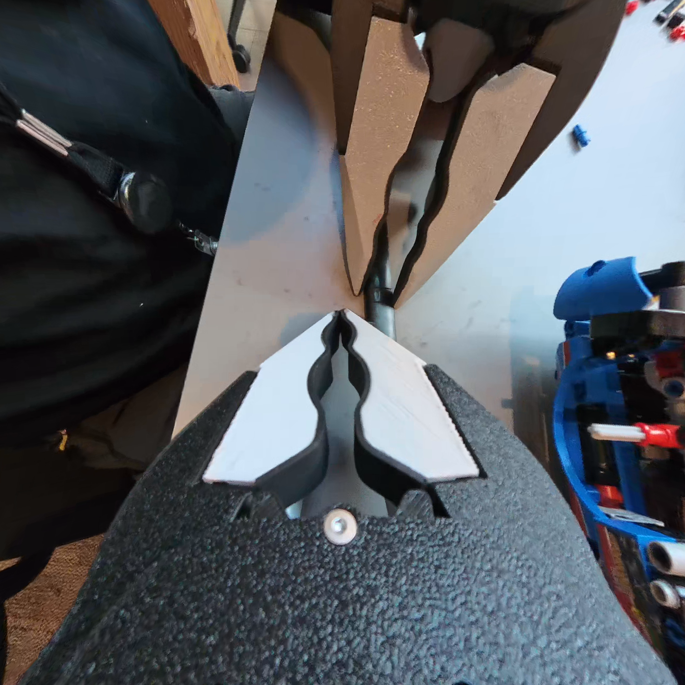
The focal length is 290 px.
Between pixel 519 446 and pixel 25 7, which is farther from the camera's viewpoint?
pixel 25 7

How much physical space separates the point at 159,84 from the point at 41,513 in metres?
0.413

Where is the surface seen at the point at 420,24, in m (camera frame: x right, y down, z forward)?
(0.027, -0.112, 0.101)

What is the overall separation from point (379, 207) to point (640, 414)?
0.139 m

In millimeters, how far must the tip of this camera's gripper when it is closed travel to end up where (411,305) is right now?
41

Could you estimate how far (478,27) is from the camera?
0.340ft

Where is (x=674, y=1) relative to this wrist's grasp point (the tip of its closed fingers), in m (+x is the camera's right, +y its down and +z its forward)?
(0.251, -0.243, 0.064)

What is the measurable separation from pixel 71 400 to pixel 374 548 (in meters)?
0.218

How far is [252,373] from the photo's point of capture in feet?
0.310

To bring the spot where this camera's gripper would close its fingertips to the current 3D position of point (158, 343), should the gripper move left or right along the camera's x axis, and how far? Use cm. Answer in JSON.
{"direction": "left", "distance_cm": 12.4}

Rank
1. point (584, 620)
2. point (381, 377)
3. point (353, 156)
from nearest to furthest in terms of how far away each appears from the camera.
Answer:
point (584, 620) < point (381, 377) < point (353, 156)

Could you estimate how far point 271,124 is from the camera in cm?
18.6

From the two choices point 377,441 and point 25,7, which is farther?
point 25,7

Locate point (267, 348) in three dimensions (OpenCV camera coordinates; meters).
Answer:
(-0.040, 0.003, 0.153)

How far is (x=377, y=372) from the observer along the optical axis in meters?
0.095

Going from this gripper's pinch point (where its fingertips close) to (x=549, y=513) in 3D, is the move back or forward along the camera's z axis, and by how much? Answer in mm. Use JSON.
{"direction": "back", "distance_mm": 95}

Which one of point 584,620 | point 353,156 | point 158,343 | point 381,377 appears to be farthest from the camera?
point 158,343

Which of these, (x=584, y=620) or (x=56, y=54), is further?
(x=56, y=54)

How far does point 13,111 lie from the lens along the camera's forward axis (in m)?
0.106

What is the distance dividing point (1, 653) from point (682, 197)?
0.758 meters

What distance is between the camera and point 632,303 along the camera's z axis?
9.6 centimetres

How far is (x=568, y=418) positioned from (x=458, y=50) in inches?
6.19

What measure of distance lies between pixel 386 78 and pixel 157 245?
0.145 metres

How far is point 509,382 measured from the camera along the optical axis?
0.153 m

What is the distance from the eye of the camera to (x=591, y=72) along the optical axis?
99 millimetres

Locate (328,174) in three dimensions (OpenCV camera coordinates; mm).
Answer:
(-9, -105, 179)

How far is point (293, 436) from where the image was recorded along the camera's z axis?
0.072 metres
